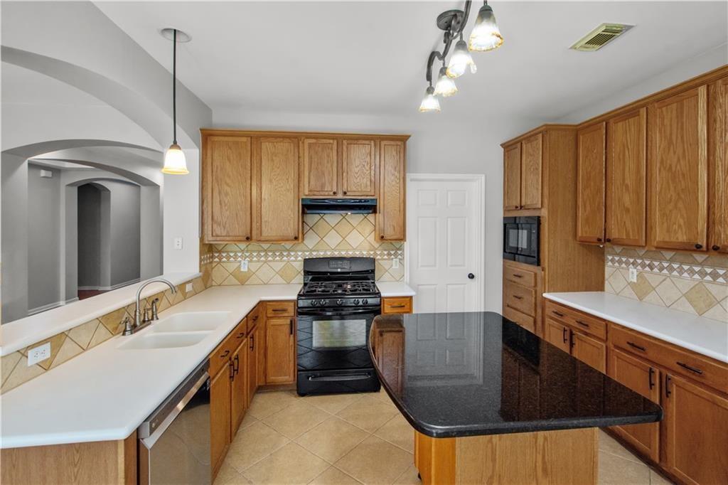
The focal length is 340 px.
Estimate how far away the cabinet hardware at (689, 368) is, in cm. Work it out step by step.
Endpoints: (676, 363), (703, 373)
Real size ≈ 15.3 cm
Size in the image = sqrt((703 - 676)^2 + (373 - 363)^2) = 29 px
Depth = focal length * real size / size in the image = 340 * 15.3 / 29 = 179.4 cm
